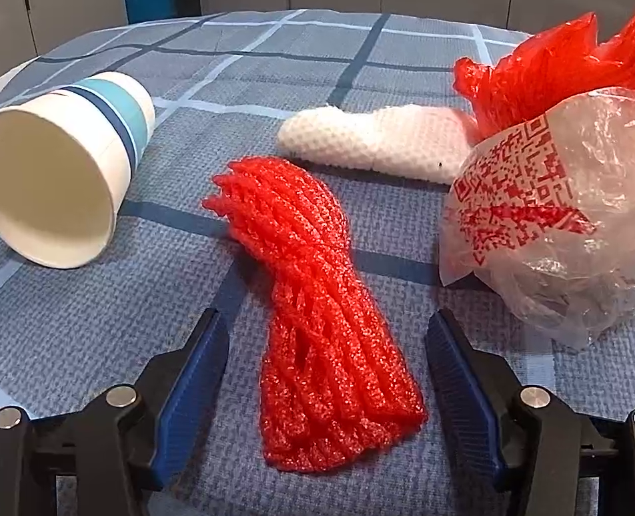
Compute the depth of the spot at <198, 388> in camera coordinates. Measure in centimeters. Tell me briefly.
The spot at <198, 388> appears at a camera distance of 9.3cm.
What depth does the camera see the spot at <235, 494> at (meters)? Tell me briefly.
Seen from the camera, the spot at <235, 494> lies at a depth of 0.091m.
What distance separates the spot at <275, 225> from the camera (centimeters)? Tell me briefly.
Seen from the camera, the spot at <275, 225> lies at a depth of 12.1cm.
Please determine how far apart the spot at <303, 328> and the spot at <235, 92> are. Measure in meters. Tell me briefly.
A string stretched from the spot at <303, 328> to the spot at <235, 92> would measure 0.212m.
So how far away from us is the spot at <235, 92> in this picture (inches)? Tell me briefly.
The distance between the lens and the spot at <235, 92> is 10.3in.
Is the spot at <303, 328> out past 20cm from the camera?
nope
